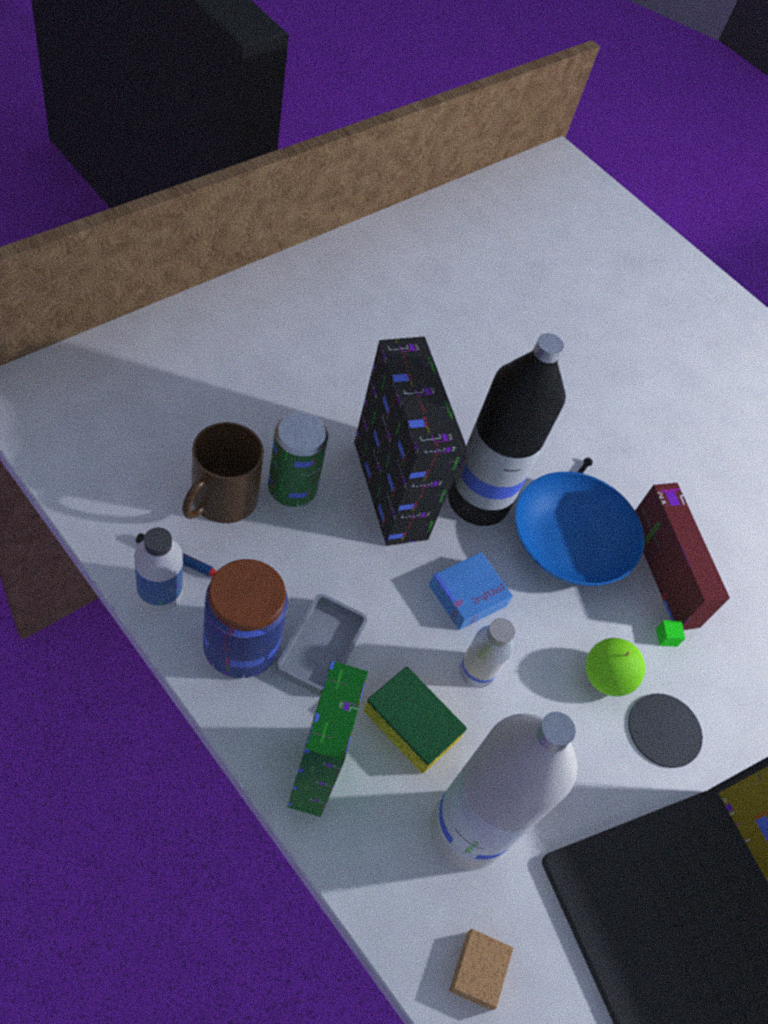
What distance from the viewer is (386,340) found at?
1170 millimetres

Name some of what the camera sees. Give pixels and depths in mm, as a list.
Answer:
- box (470, 590): 1208 mm

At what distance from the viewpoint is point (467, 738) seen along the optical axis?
1.131 meters

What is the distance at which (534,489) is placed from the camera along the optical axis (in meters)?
1.310

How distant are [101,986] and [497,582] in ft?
3.270

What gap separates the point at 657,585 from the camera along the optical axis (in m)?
1.295

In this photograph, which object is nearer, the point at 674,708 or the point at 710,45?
the point at 674,708

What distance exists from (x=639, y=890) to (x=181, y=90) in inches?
68.90

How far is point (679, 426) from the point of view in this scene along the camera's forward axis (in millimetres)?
1465

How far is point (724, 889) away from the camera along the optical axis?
3.521 ft

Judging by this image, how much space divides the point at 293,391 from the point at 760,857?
0.834 meters

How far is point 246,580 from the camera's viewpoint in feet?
3.419

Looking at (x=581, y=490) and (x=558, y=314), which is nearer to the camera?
(x=581, y=490)

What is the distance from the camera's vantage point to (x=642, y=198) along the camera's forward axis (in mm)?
3029

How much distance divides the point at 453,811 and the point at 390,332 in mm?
758

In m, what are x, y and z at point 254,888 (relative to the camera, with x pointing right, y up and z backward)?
(-0.230, -0.669, -1.722)

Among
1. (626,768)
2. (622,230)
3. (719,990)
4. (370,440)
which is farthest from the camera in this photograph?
(622,230)

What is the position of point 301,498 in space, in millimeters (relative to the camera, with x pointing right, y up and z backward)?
(-106, 17, -1246)
